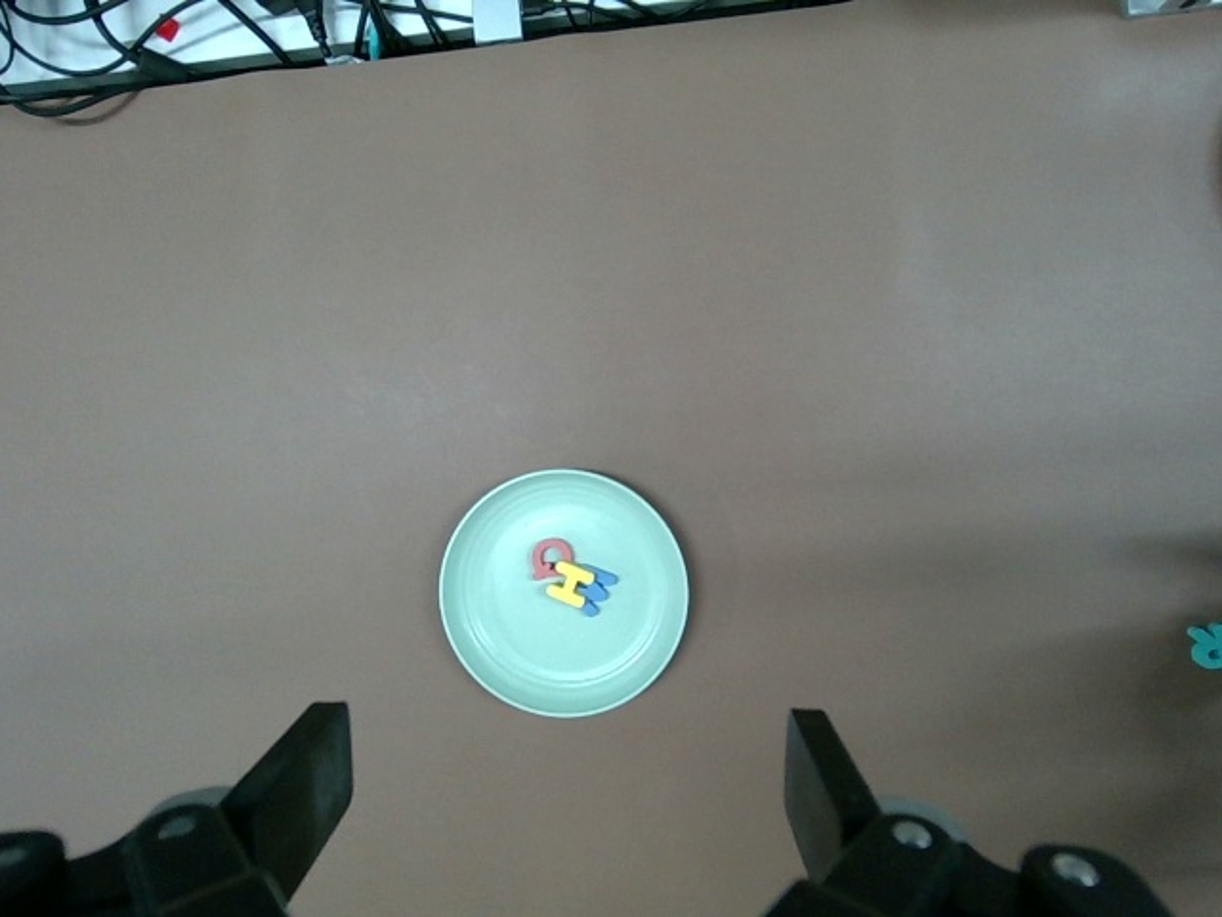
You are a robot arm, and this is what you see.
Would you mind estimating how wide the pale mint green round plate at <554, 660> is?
Approximately 19.9 centimetres.

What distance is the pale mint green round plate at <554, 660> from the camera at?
Approximately 61.0 centimetres.

